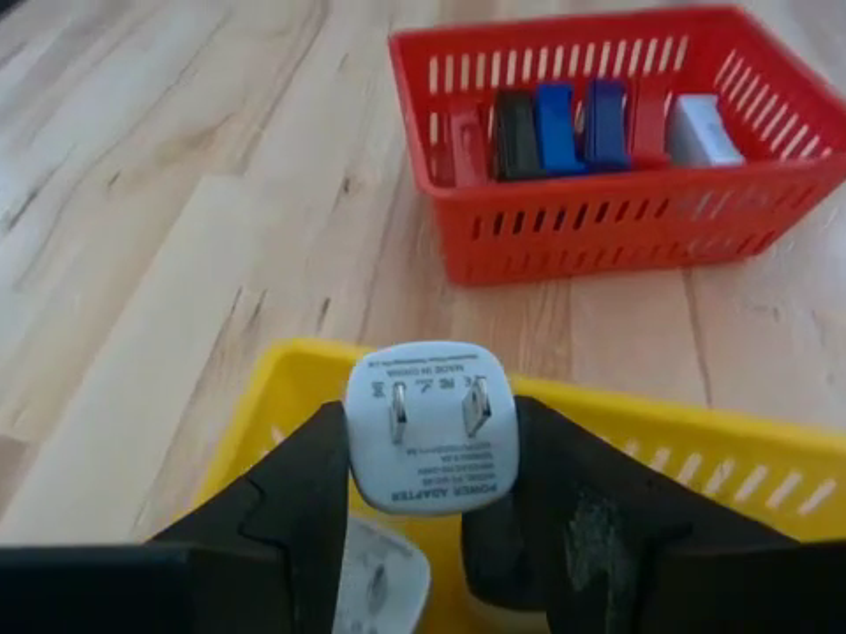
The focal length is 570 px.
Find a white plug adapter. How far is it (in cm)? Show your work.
Pixel: (429, 428)
Opposite edges: (421, 342), (443, 515)
Size in pixels = sqrt((443 - 421)^2 + (515 - 342)^2) = 174 px
Physical size: about 3.0 cm
Distance from the camera = focal length * physical size / size in pixels = 570 * 3.0 / 174 = 9.8 cm
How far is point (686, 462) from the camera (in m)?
0.128
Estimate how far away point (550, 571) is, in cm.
8.4
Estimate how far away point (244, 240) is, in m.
0.252
